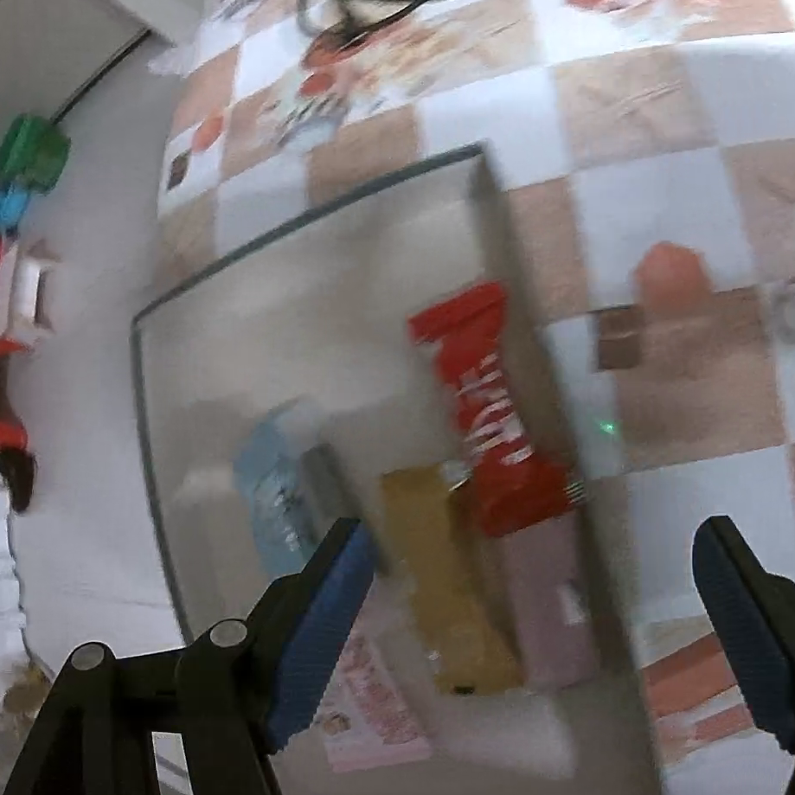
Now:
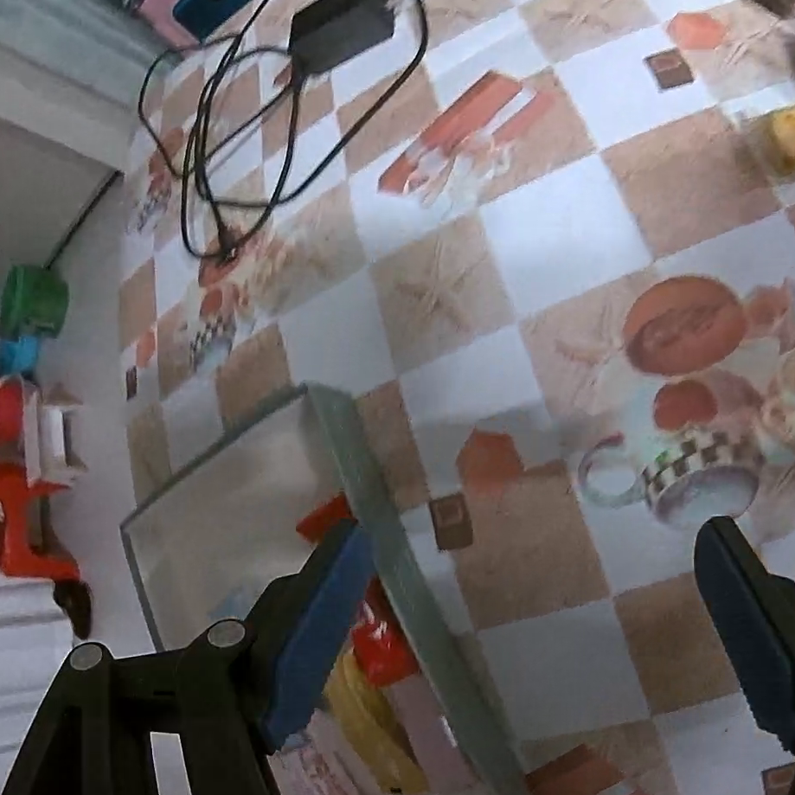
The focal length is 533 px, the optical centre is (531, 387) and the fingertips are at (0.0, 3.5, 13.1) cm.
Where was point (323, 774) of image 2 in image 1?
[362, 667]
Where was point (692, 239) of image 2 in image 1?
out of view
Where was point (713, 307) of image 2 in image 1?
out of view
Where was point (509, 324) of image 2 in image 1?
[710, 147]
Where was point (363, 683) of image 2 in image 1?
[466, 535]
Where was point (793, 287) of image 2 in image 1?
out of view
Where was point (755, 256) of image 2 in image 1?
out of view
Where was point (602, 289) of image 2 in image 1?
out of view
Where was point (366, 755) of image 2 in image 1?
[435, 639]
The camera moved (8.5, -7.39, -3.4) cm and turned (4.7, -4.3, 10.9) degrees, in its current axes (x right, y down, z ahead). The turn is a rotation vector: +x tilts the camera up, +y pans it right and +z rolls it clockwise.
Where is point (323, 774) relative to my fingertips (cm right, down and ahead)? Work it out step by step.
Same point in image 1: (362, 667)
Lens distortion: too large to triangulate
Depth by eye ≈ 22.8 cm
Right of the camera ≈ -11.9 cm
Down from the camera ≈ 22.2 cm
Offset = (right, down, depth) - fingertips = (-11.9, 22.2, 22.8) - (0.0, 3.5, 13.1) = (-11.9, 18.7, 9.7) cm
Is that point where the fingertips would close? no
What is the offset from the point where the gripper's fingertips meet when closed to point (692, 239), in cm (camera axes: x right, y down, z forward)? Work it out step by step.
Same point in image 1: out of view, so can't triangulate
Depth by eye ≈ 22.4 cm
Right of the camera ≈ 7.2 cm
Down from the camera ≈ -6.6 cm
Offset = (right, down, depth) - fingertips = (7.2, -6.6, 22.4) - (0.0, 3.5, 13.1) = (7.2, -10.1, 9.3) cm
Is that point where the fingertips would close? no
